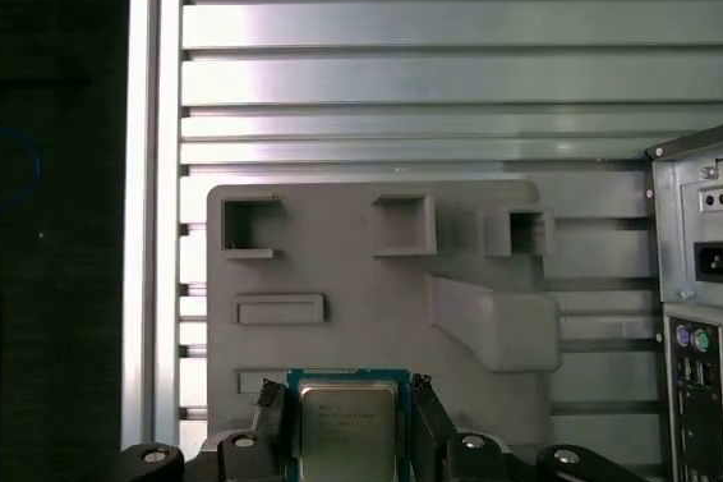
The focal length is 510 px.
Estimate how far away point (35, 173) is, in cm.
119.7
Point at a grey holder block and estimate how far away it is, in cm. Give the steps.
Location: (511, 330)
Opposite edges: (486, 366), (497, 293)
Size in pixels = √((497 - 486)² + (366 - 293)²) = 74 px
Physical size ≈ 2.8 cm
Depth = focal length · physical size / size in pixels = 510 · 2.8 / 74 = 19.3 cm
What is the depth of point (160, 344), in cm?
33.1
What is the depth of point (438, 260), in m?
0.328
